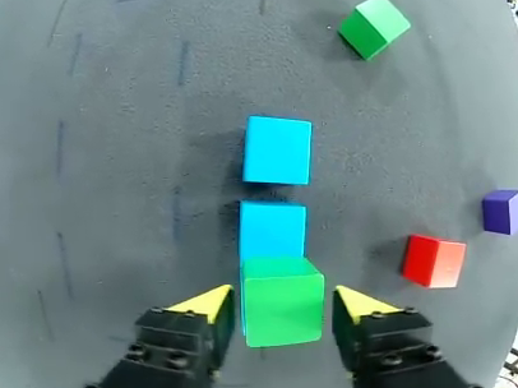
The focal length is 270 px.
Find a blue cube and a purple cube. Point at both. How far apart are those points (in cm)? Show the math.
Blue cube: pixel (277, 143), depth ≈ 12.2 cm
Purple cube: pixel (504, 207), depth ≈ 16.1 cm
Difference in the image plane ≈ 18.3 cm
Depth difference = 16.1 - 12.2 = 3.9 cm
Total distance = √(difference in the image plane² + depth difference²) = √(18.3² + 3.9²) = 18.7 cm
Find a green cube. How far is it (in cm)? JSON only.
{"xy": [377, 22], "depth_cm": 13.2}
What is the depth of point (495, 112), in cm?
19.0
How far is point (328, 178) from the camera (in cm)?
15.7
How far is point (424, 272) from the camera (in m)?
0.147
